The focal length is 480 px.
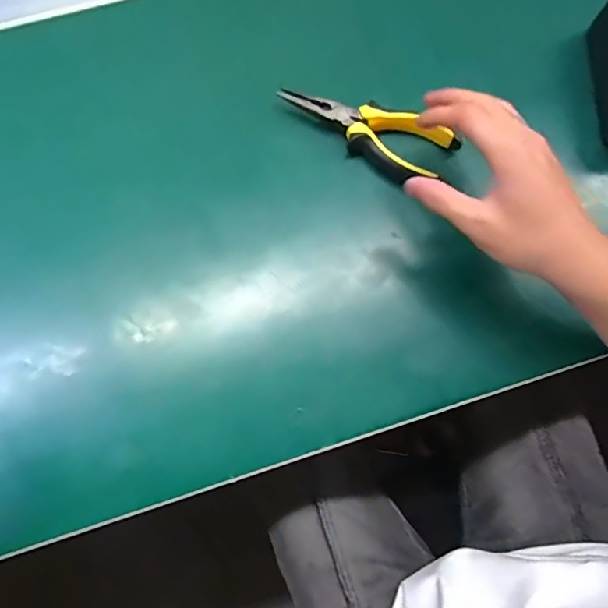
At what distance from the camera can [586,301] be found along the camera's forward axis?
30.4 centimetres

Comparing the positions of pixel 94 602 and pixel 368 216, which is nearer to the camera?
pixel 368 216

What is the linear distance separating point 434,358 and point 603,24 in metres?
0.327

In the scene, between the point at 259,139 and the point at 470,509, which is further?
the point at 470,509

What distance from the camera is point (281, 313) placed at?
1.241 ft

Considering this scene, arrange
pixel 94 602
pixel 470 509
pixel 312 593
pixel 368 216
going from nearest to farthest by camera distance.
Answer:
pixel 368 216 → pixel 312 593 → pixel 470 509 → pixel 94 602

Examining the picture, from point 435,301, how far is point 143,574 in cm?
88.8

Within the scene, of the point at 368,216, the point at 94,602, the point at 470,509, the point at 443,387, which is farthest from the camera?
the point at 94,602

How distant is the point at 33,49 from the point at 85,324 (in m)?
0.265

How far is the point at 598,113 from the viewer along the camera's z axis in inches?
16.28

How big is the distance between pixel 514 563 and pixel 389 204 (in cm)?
30.7

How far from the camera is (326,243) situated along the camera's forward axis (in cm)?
39.2

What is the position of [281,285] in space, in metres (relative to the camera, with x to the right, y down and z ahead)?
(-0.018, -0.015, 0.382)

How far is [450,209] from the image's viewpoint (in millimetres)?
316

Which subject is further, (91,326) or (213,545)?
(213,545)

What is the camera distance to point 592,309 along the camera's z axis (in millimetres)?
308

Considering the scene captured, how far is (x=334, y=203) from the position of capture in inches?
15.78

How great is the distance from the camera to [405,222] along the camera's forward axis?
0.395 m

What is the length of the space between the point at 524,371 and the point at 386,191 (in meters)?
0.180

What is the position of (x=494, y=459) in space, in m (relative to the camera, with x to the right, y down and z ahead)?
(0.199, 0.162, 0.496)

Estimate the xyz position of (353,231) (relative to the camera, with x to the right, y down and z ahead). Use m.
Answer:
(0.041, -0.060, 0.393)

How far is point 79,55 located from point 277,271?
27.5cm

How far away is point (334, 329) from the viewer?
373 mm
